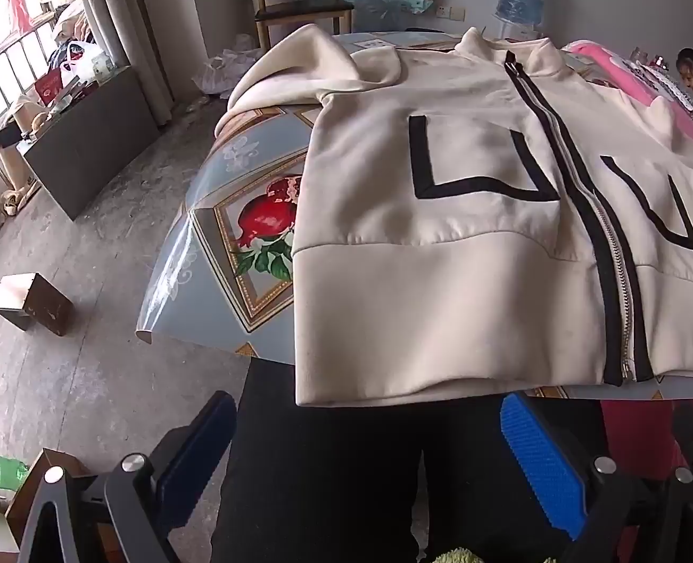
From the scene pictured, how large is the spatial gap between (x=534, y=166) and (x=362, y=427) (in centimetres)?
24.6

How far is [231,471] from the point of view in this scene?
19.1cm

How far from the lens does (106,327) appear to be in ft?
2.258

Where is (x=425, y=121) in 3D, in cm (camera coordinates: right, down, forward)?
(7.0, -14.9, 26.9)

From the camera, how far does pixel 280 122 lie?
0.291 meters

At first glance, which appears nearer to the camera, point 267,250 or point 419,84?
point 267,250

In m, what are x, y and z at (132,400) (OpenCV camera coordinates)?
(-0.489, 0.256, 0.588)

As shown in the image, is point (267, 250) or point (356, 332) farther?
point (267, 250)

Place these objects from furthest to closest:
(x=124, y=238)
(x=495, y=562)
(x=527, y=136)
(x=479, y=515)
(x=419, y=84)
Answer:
1. (x=124, y=238)
2. (x=419, y=84)
3. (x=527, y=136)
4. (x=479, y=515)
5. (x=495, y=562)

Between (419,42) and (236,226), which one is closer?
(236,226)

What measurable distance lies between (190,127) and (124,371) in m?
1.010

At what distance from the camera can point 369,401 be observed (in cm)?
15.5

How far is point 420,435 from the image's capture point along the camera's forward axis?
21.6 centimetres

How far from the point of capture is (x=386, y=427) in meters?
0.203

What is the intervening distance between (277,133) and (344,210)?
143mm

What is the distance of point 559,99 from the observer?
32.0 cm

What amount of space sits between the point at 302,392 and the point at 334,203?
4.44 inches

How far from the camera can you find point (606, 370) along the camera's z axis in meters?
0.141

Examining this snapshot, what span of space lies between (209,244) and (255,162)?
0.089m

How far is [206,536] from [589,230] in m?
0.738

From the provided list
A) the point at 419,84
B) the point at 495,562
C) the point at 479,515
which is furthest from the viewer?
the point at 419,84

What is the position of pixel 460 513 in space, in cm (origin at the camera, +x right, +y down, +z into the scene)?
(7.6, 15.7, 17.1)

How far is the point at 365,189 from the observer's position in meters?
0.209
